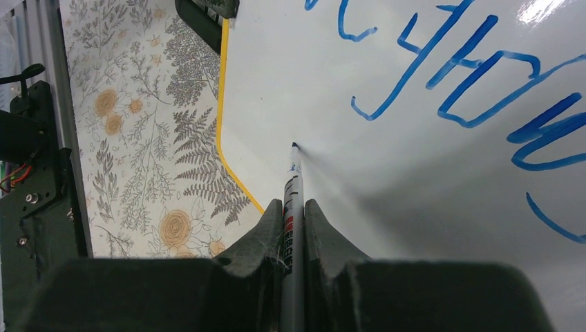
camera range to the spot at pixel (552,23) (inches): 3.3
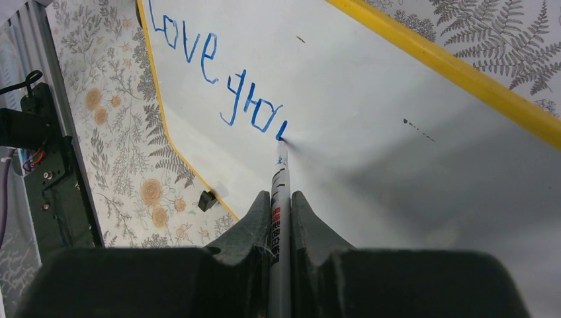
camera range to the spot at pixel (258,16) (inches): 5.9
